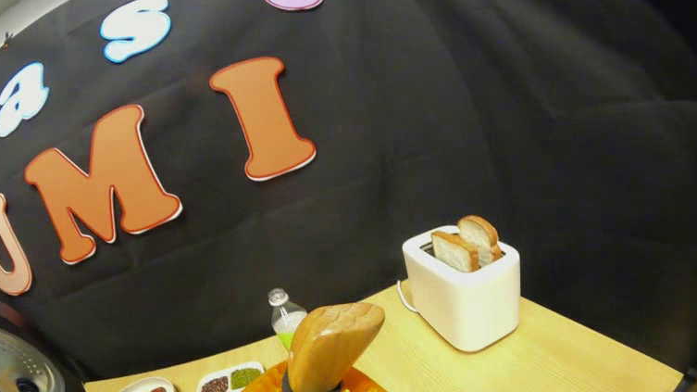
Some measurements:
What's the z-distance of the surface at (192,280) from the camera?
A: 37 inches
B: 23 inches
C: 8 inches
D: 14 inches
B: 23 inches
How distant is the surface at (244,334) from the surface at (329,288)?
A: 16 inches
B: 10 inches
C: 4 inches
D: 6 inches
B: 10 inches
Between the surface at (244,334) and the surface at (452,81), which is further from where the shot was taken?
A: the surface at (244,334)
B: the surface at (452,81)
B: the surface at (452,81)
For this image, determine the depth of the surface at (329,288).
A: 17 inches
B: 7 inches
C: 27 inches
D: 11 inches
C: 27 inches
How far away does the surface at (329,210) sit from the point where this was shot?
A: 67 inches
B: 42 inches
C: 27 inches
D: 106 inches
C: 27 inches
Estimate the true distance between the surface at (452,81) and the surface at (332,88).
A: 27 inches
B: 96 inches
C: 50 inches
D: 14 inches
D: 14 inches
